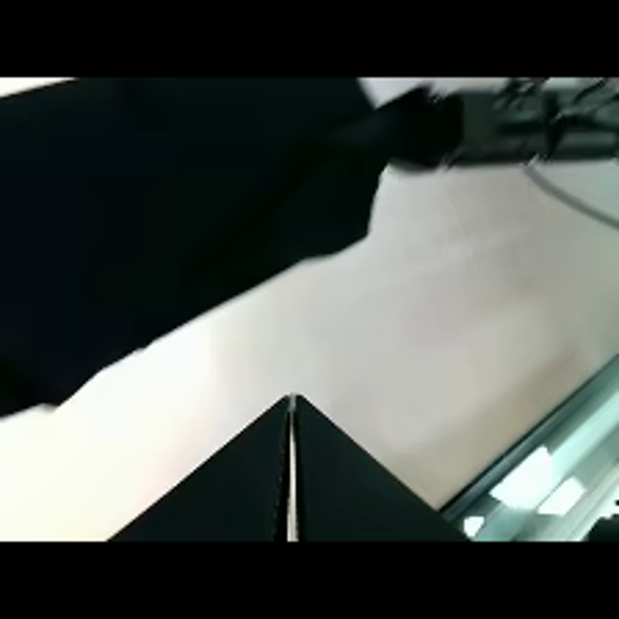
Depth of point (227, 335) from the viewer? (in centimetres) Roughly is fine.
The depth is 54 cm.
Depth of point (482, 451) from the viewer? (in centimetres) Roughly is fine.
The depth is 74 cm.
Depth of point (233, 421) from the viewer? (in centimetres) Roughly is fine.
The depth is 54 cm.
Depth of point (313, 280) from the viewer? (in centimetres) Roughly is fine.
The depth is 61 cm.
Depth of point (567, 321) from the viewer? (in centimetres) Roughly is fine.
The depth is 89 cm.
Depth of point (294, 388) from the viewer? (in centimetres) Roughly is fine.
The depth is 58 cm.
